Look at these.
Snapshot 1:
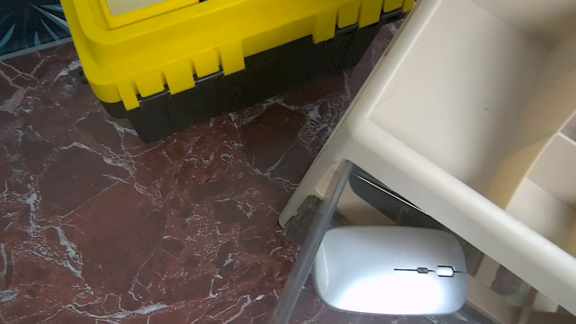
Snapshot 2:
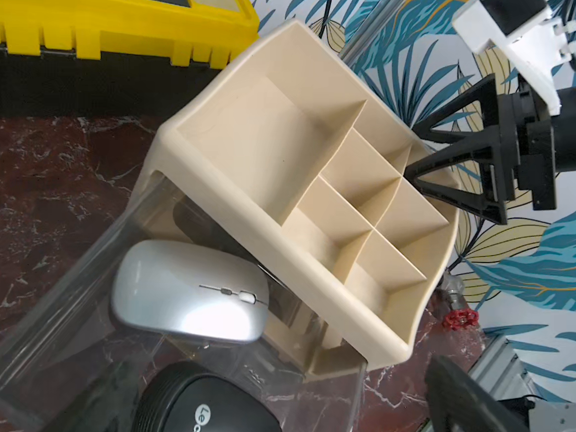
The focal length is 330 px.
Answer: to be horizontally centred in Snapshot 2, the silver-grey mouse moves right.
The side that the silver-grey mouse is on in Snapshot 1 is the right.
